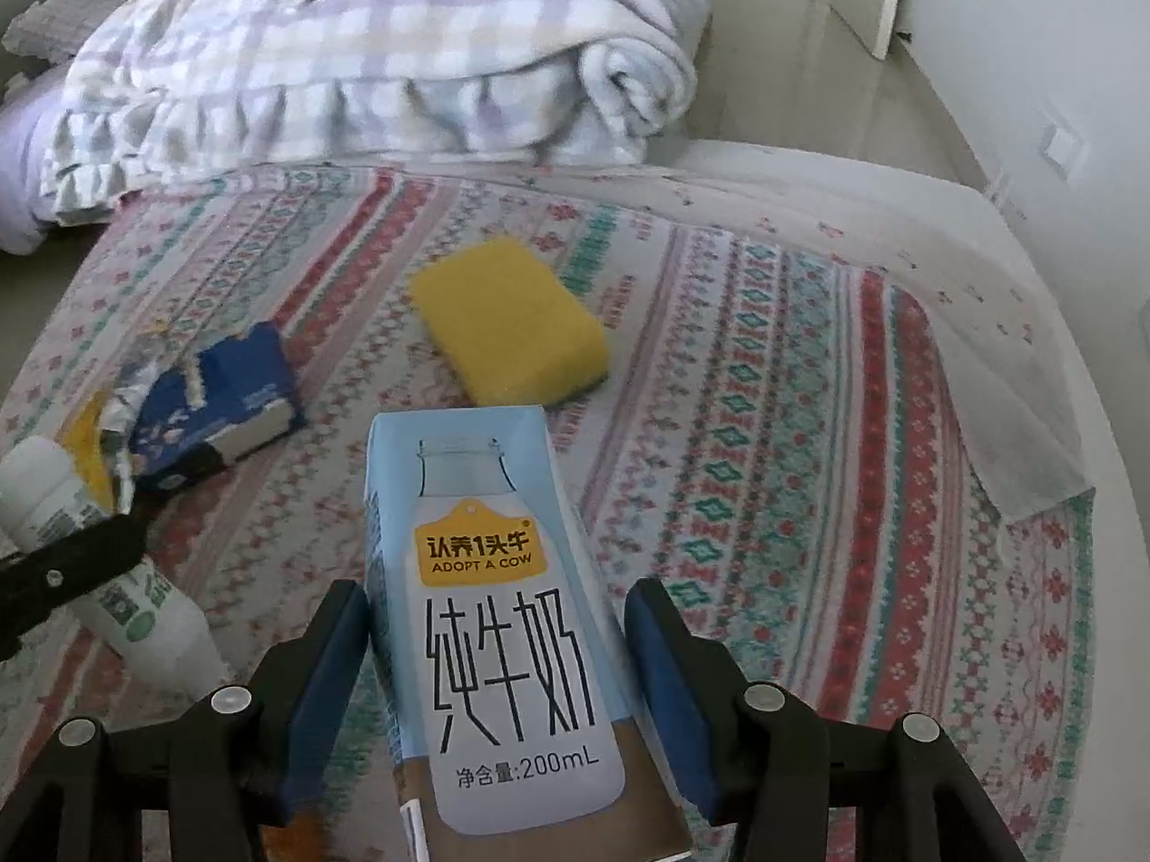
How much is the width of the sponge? 6 centimeters
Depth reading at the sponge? 23 centimeters
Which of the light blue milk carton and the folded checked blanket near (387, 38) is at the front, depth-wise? the light blue milk carton
